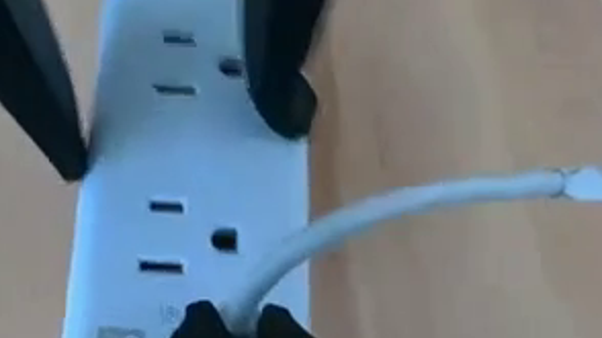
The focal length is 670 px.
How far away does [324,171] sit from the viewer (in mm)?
175

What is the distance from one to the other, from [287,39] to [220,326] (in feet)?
0.194

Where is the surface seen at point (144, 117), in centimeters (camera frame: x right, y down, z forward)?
(-3.3, -1.1, 13.5)

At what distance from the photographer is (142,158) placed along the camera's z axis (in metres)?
0.131

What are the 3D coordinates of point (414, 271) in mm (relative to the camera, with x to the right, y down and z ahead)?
(27, 25, 167)

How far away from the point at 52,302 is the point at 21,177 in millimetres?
35

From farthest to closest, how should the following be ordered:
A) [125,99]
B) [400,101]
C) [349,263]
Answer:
[400,101] → [349,263] → [125,99]

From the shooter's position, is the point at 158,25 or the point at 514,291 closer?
the point at 158,25

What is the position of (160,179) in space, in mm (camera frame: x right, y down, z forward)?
(-28, 2, 129)

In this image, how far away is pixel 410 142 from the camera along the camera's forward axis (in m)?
0.182

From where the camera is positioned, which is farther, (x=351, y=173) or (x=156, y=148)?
(x=351, y=173)

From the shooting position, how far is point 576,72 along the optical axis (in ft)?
0.645

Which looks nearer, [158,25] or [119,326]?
[119,326]

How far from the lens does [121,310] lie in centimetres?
11.6

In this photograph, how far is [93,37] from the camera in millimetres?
182

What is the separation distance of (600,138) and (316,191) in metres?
0.076

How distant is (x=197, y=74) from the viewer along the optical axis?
14.2cm

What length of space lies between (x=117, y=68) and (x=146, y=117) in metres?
0.014

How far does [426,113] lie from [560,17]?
0.050 meters

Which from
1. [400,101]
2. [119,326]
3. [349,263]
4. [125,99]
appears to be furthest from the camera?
[400,101]

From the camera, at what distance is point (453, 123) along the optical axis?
0.609 ft

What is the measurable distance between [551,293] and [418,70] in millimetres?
67

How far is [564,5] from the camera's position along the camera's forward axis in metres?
0.206
